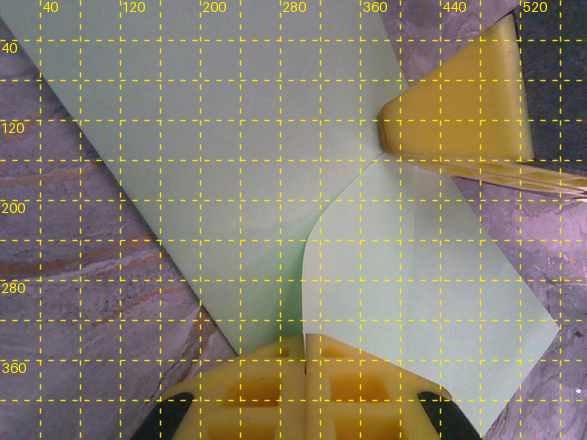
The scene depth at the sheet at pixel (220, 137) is 0.085 m.
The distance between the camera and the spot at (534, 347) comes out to 0.169 m.
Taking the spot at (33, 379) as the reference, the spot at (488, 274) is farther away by 0.084 m.
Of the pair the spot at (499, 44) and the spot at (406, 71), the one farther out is the spot at (406, 71).
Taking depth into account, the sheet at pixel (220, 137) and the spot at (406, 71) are 0.076 m apart.
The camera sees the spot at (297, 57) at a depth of 0.099 m.
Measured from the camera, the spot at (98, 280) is 0.070 m away.
